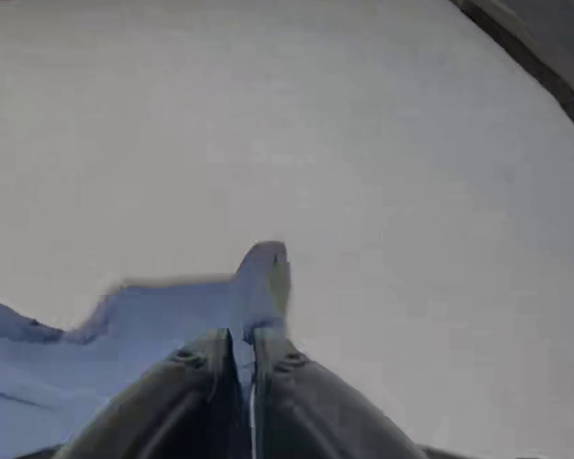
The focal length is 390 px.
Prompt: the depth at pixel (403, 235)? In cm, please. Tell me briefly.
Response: Relative to the camera, pixel (403, 235) sits at a depth of 34 cm.

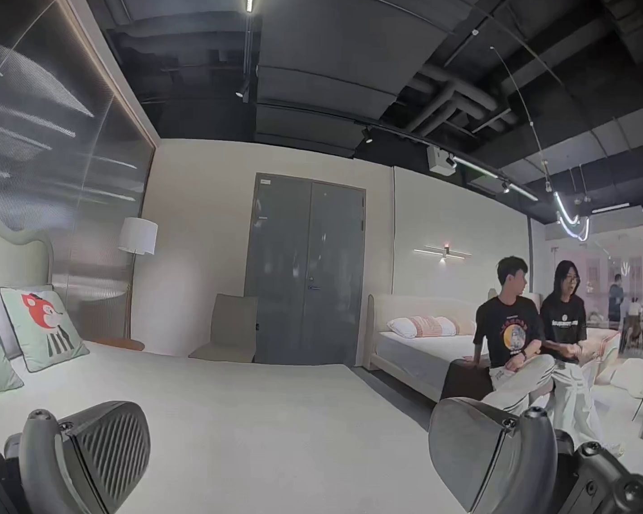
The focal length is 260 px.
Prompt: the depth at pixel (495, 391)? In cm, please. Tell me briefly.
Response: Relative to the camera, pixel (495, 391) sits at a depth of 103 cm.

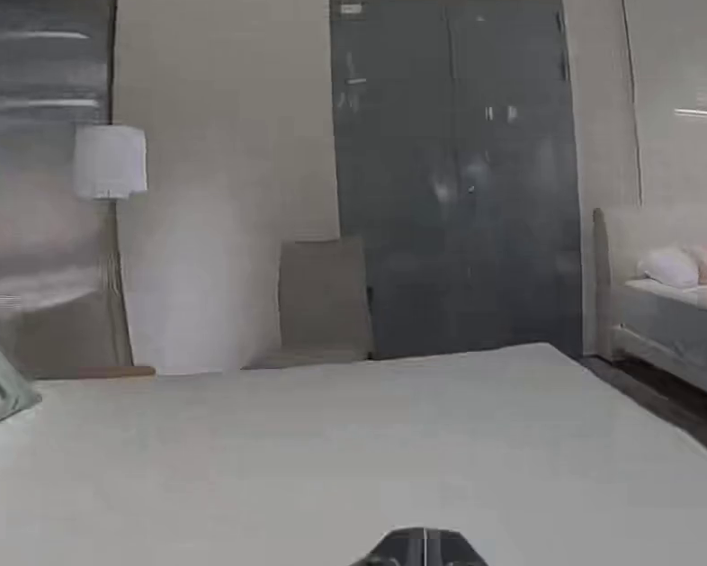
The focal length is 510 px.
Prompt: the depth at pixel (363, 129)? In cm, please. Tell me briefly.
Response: Relative to the camera, pixel (363, 129) sits at a depth of 288 cm.

